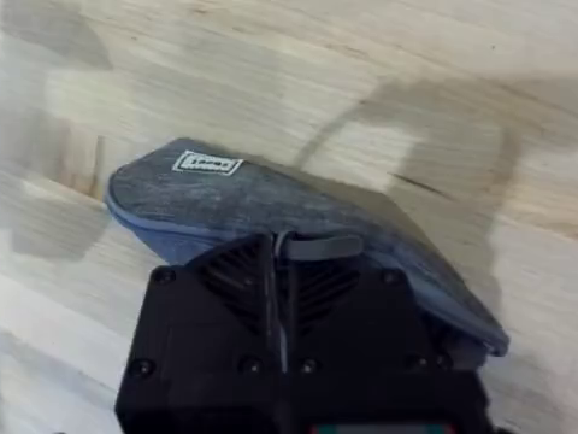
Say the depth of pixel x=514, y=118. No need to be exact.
25 centimeters
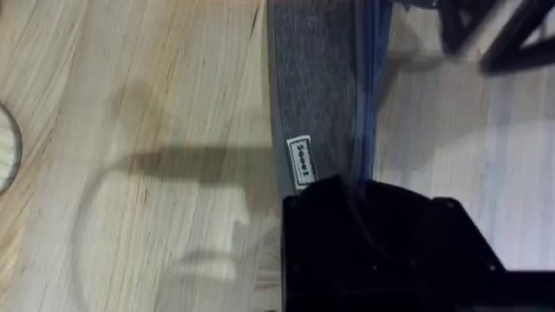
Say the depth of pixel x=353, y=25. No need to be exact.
18 centimeters
